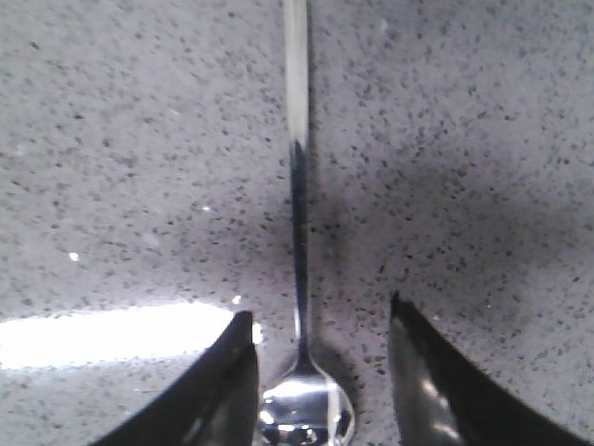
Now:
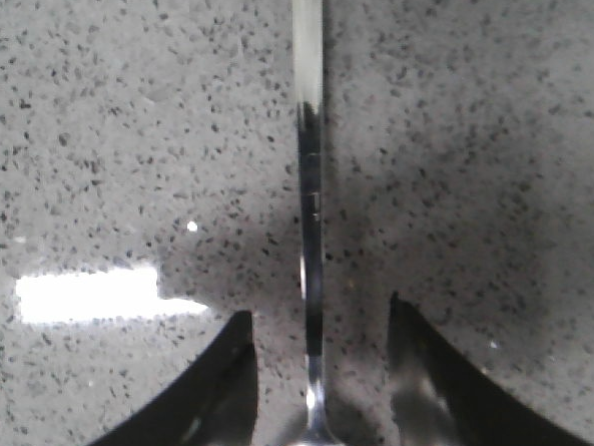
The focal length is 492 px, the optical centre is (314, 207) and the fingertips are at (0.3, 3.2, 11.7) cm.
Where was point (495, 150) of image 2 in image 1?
[439, 146]
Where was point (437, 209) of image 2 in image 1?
[396, 191]
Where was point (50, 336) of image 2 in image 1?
[89, 298]
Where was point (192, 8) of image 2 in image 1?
[210, 44]
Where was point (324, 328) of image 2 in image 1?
[309, 287]
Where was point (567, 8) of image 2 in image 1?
[488, 41]
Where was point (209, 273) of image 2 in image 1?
[219, 244]
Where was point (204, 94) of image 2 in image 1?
[217, 107]
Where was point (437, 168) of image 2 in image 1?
[395, 160]
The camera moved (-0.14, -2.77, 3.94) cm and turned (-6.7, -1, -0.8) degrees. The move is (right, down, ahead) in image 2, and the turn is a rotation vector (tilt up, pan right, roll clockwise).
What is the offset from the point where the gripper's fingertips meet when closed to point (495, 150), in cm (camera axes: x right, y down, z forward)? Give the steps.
Match in image 1: (439, 146)
Lens distortion: small
With the camera's turn undone = (439, 146) rotated by (6.7, 1, 0.8) degrees = (452, 88)
Parallax in y = 88 - 150 = -62 px
Pixels from centre = 88 - 207 = -119 px
Depth = (focal length × move down - pixels from centre × move ahead) / parallax = (492 × (-2.77) - (-119) × 3.94) / (-62) = (-1362.84 - (-468.86)) / (-62) = -893.98 / (-62) = 14.4 cm
Right of the camera = (x - centre x) × depth / focal length = (495 - 314) × 14.4 / 492 = 5.3 cm
Down from the camera = (y - centre y) × depth / focal length = (150 - 207) × 14.4 / 492 = -1.7 cm
Offset = (right, down, depth) - fingertips = (5.3, -1.7, 14.4) - (0.3, 3.2, 11.7) = (5.0, -4.9, 2.7) cm
Between the fingers? no
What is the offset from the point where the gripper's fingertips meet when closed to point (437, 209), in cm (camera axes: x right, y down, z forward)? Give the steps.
Match in image 1: (396, 191)
Lens distortion: small
With the camera's turn undone = (396, 191) rotated by (6.7, 1, 0.8) degrees = (406, 134)
Parallax in y = 134 - 209 = -75 px
Pixels from centre = 134 - 207 = -73 px
Depth = (focal length × move down - pixels from centre × move ahead) / parallax = (492 × (-2.77) - (-73) × 3.94) / (-75) = (-1362.84 - (-287.62)) / (-75) = -1075.22 / (-75) = 14.3 cm
Right of the camera = (x - centre x) × depth / focal length = (437 - 314) × 14.3 / 492 = 3.6 cm
Down from the camera = (y - centre y) × depth / focal length = (209 - 207) × 14.3 / 492 = 0.1 cm
Offset = (right, down, depth) - fingertips = (3.6, 0.1, 14.3) - (0.3, 3.2, 11.7) = (3.3, -3.1, 2.6) cm
Between the fingers? no
